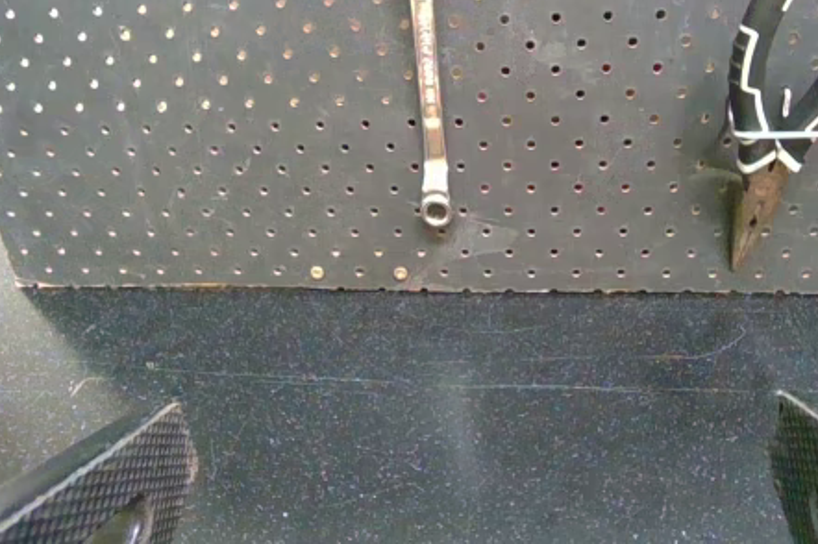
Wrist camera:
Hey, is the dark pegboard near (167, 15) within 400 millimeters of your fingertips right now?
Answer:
yes
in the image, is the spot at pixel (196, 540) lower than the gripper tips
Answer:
Yes.
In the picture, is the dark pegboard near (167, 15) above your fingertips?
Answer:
Yes.
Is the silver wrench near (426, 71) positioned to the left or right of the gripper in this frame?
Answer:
Should be left.
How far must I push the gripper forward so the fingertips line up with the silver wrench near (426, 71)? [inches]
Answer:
Looks like 9.5 inches.
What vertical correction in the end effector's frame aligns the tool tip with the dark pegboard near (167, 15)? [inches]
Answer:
It's 1.0 inches up.
